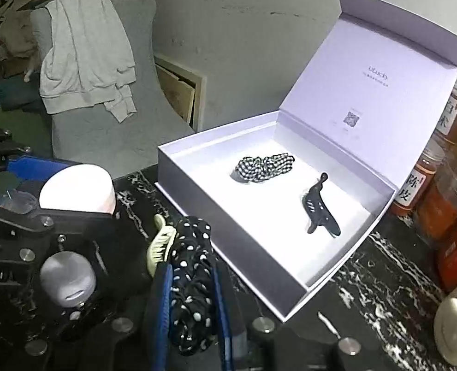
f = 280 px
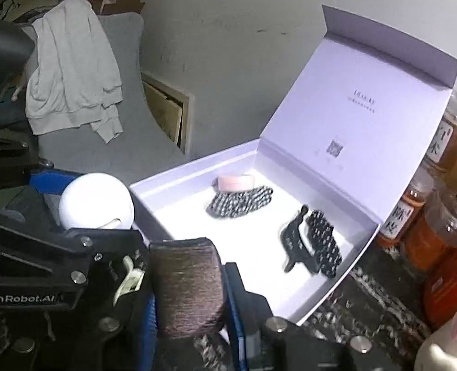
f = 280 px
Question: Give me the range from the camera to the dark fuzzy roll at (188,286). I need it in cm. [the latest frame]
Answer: 10.1 cm

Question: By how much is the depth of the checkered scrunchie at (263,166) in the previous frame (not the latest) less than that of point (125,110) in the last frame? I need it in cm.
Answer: 52.8 cm

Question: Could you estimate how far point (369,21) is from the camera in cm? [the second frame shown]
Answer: 31.9 cm

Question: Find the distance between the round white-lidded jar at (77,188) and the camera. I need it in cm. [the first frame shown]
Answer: 15.9 cm

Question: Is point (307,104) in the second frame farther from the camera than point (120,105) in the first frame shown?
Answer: no

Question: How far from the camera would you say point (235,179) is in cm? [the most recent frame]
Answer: 37.2 cm

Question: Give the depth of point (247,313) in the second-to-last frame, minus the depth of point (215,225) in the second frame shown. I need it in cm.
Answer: -26.7 cm

